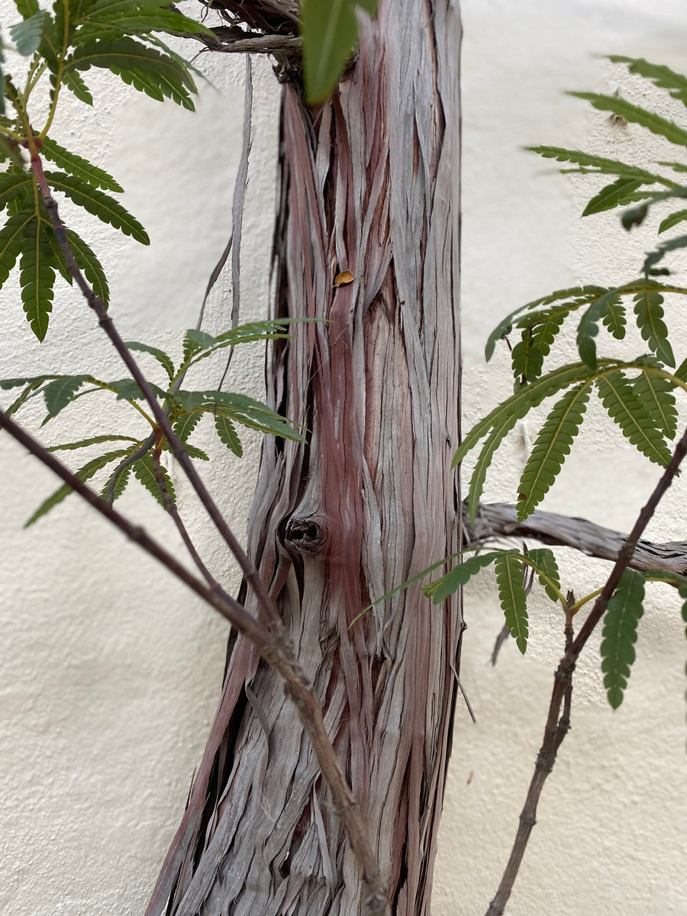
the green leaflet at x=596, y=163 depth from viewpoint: 41 centimeters
